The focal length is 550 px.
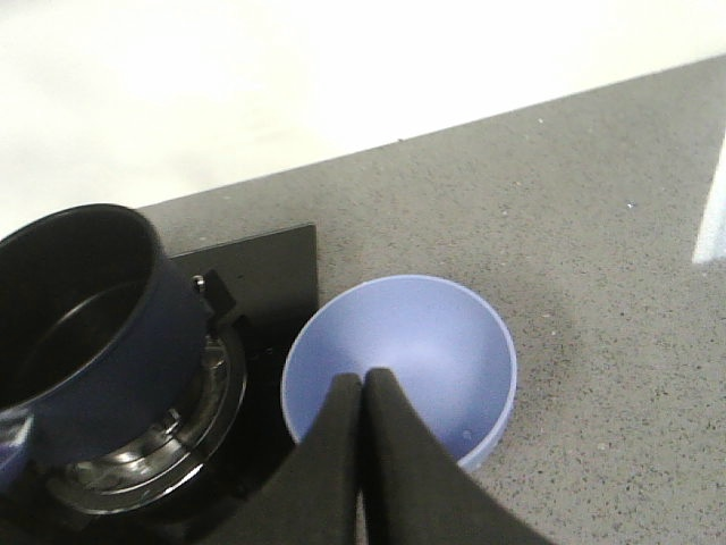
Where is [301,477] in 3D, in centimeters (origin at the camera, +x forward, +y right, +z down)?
(7.5, -0.9, 2.9)

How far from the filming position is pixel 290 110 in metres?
0.59

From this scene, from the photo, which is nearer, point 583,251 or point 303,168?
point 583,251

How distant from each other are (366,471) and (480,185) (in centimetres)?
47.9

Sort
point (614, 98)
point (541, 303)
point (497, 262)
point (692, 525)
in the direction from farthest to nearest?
point (614, 98) → point (497, 262) → point (541, 303) → point (692, 525)

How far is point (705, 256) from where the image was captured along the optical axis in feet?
1.43

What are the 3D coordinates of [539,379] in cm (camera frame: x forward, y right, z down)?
(39.8, 12.3, 8.5)

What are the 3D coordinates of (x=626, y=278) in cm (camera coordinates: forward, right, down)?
(43.8, 20.3, 1.4)

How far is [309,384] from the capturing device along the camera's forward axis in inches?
14.98

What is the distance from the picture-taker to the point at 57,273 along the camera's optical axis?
43.3 centimetres

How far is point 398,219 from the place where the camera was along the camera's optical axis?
1.788 ft

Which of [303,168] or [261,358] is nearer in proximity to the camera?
[261,358]

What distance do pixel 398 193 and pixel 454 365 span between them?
8.56 inches

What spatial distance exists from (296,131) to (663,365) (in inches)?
16.54

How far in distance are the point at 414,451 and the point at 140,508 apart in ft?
1.29

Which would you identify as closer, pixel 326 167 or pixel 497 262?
pixel 497 262

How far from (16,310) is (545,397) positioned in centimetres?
39.1

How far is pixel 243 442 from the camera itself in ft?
1.38

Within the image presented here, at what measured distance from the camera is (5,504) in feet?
1.44

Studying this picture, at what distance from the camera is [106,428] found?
1.133 feet

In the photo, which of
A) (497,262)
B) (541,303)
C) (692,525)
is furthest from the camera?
(497,262)

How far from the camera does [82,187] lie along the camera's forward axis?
63.5 cm

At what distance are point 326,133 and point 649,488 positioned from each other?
1.481 ft
